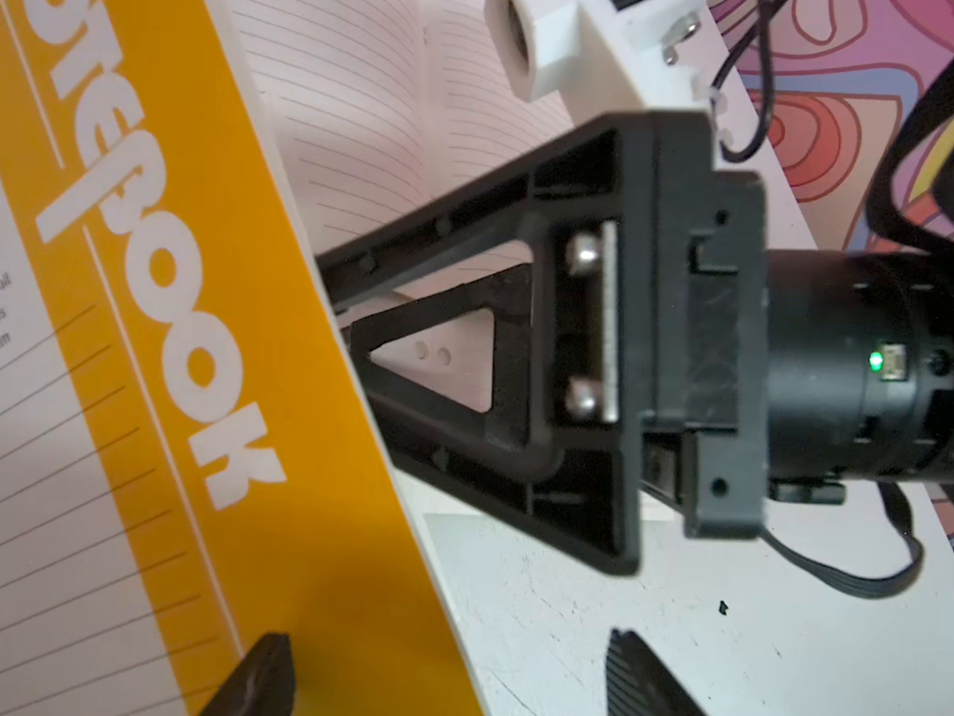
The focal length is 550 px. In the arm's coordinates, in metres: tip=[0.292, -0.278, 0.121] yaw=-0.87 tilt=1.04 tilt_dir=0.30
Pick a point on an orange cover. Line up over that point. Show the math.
Orange cover: pixel (165, 295)
Where the gripper would land: (446, 663)
Gap right in the picture: about -0.054 m
Gap up in the picture: about 0.056 m
Picture right, in the arm's axes = (cos(yaw), sin(yaw)) = (cos(-0.87), sin(-0.87)) = (0.645, -0.764)
Picture up, in the arm's axes = (-sin(yaw), cos(yaw)) = (0.764, 0.645)
Move = gap right * picture right + gap up * picture up = -0.054 * (0.645, -0.764) + 0.056 * (0.764, 0.645) = (0.008, 0.077) m
New position = tip + move = (0.292, -0.278) + (0.008, 0.077) = (0.300, -0.201) m
Distance to move = sqrt(0.008^2 + 0.077^2) = 0.077 m
Lined up before the move (within 0.02 m)? 0.077 >= 0.02, so no
